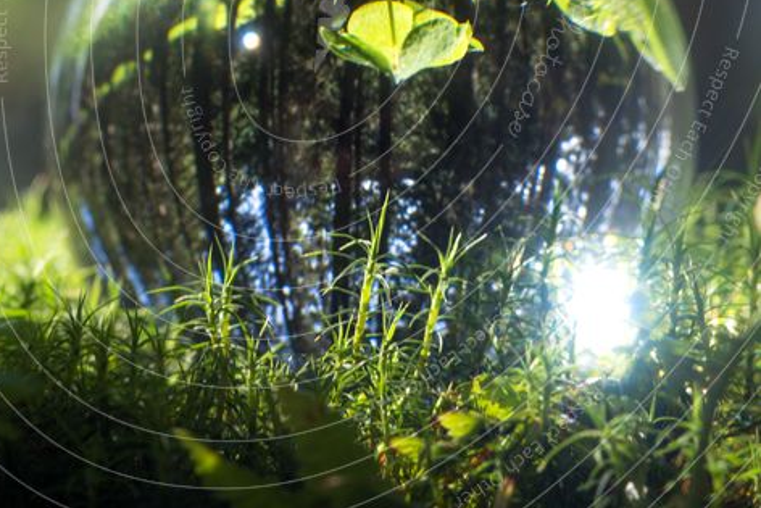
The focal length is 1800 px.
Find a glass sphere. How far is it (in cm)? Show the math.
Location: (358, 58)
Opposite edges: (54, 112), (673, 10)
Apparent size = sqrt((673 - 54)**2 + (112 - 10)**2) = 627 px
True size ~ 8.0 cm
Depth = focal length * true size / apparent size = 1800 * 8.0 / 627 = 23.0 cm
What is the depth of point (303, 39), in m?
0.226
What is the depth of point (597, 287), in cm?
21.8
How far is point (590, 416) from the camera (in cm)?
20.6
